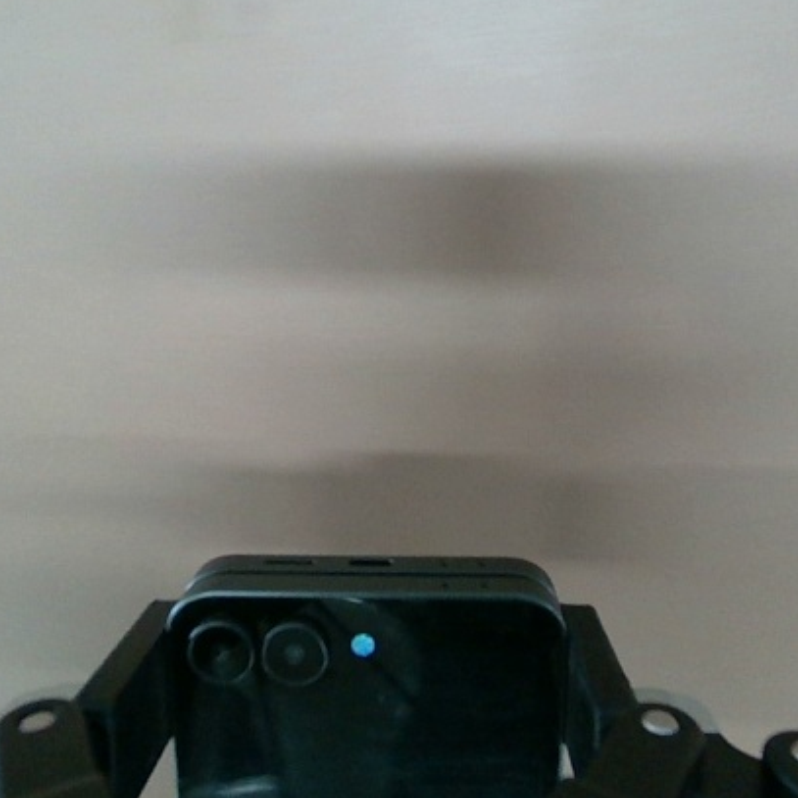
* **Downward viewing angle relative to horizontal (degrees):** 67 degrees
